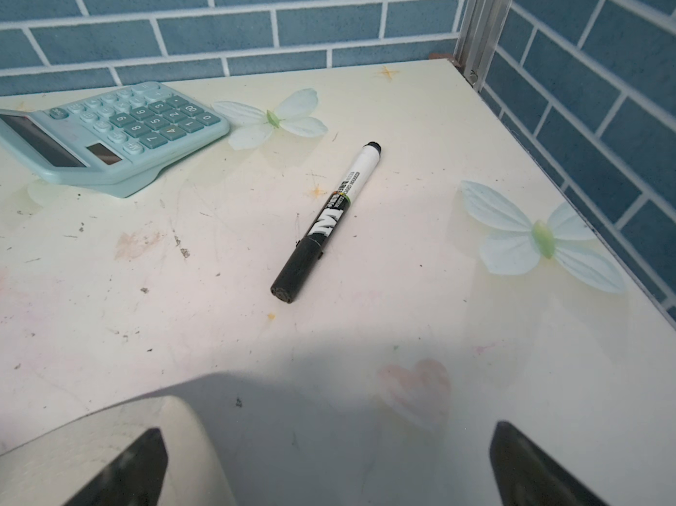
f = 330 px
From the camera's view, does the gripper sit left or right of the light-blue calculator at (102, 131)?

right

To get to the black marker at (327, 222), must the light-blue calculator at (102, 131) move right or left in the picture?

right

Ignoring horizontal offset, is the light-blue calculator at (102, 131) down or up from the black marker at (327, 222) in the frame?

up

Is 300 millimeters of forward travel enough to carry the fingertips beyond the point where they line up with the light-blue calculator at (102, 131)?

yes

